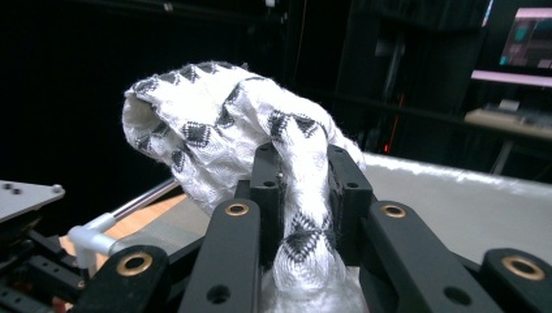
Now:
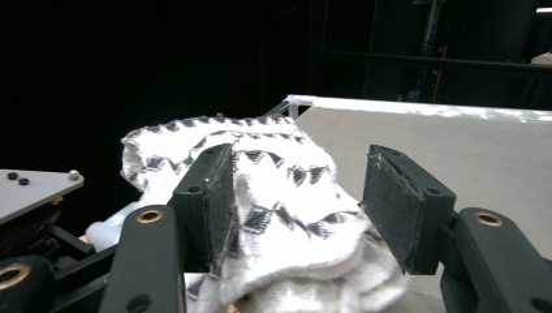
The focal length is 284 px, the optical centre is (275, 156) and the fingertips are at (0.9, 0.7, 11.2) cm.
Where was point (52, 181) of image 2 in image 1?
[38, 192]
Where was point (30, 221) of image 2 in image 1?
[18, 223]
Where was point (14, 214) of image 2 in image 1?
[9, 216]
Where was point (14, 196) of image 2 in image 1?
[8, 202]
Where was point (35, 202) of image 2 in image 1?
[25, 208]
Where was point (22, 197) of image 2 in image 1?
[14, 203]
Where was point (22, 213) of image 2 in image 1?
[14, 216]
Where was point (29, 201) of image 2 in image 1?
[20, 207]
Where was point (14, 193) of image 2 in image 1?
[8, 200]
